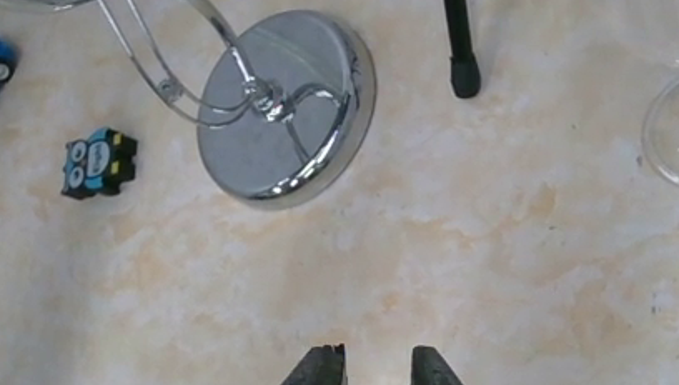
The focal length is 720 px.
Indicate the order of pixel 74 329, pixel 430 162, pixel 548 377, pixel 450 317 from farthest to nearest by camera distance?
1. pixel 74 329
2. pixel 430 162
3. pixel 450 317
4. pixel 548 377

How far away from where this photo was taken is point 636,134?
0.40 metres

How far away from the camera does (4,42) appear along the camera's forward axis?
0.75 m

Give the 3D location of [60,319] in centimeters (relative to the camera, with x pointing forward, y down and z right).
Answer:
(61.2, 10.7, -23.3)

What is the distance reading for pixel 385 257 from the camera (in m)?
0.46

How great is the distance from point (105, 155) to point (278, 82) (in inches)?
7.02

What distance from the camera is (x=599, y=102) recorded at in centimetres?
41.2

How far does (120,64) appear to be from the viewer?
0.66 metres

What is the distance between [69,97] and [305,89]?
28.9 cm

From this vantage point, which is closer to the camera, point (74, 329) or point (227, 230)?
point (227, 230)

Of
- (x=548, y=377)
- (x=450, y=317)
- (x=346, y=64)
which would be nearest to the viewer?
(x=548, y=377)

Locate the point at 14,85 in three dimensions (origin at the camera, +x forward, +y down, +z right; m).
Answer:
(0.746, -0.103, -0.320)

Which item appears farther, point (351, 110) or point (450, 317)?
point (351, 110)

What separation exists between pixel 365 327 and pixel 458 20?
7.65 inches

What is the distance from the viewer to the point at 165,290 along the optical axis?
557mm

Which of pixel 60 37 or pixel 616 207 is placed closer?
pixel 616 207

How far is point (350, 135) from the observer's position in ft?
1.60

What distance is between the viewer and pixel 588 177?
0.40 m

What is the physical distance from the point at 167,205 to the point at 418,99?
22.5 cm

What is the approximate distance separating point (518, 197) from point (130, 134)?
0.35m

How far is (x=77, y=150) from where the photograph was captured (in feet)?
2.07

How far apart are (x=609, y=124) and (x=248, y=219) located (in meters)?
0.26

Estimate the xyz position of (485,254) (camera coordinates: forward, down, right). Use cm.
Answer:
(42.4, 3.7, 8.7)
